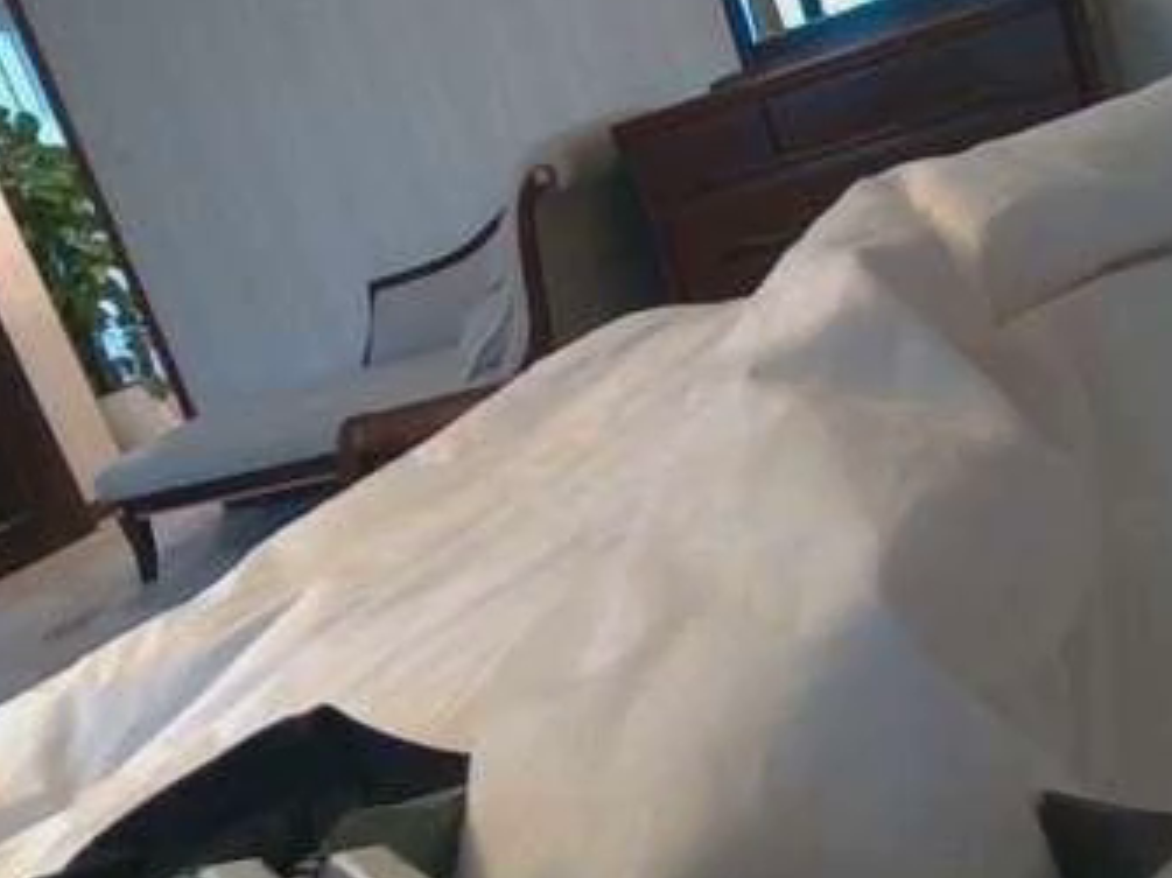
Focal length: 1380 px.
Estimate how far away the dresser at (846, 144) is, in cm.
324.1
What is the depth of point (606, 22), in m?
3.764
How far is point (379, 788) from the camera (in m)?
0.697
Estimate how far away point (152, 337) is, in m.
4.764
